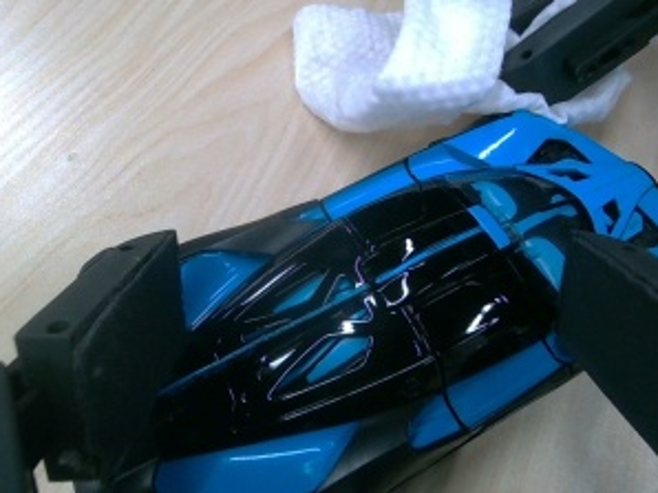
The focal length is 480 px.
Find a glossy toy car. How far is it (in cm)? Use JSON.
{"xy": [367, 299], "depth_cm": 9.4}
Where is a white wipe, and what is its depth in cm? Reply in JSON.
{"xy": [398, 69], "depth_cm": 12.6}
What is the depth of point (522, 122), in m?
0.130
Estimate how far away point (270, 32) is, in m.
0.190
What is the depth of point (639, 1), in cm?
12.2
